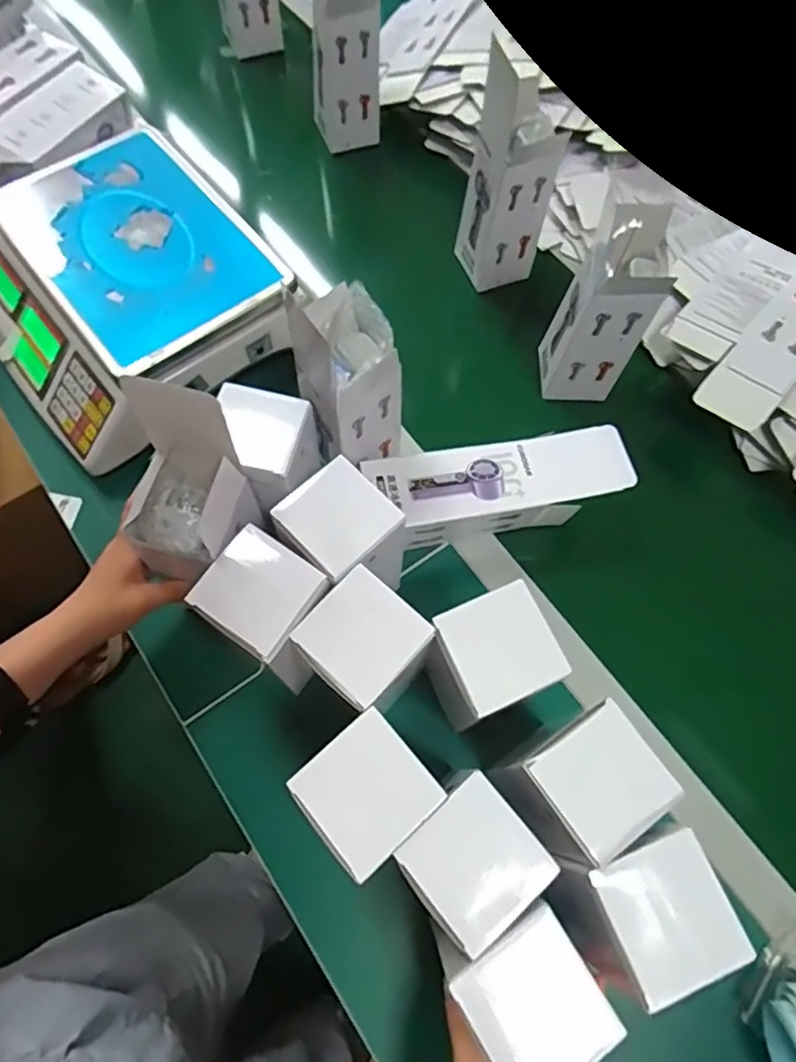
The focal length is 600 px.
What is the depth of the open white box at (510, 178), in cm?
64.7
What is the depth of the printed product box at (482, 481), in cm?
58.1
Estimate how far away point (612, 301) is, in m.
0.57
